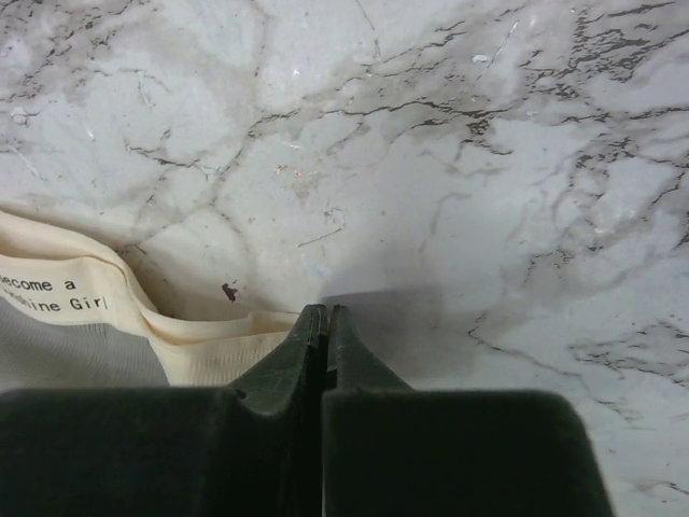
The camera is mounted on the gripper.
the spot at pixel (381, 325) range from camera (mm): 150
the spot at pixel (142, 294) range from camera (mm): 165
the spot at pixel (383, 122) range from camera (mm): 127
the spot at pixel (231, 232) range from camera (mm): 153
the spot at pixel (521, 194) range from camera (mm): 123
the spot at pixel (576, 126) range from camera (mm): 114
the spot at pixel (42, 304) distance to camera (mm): 177
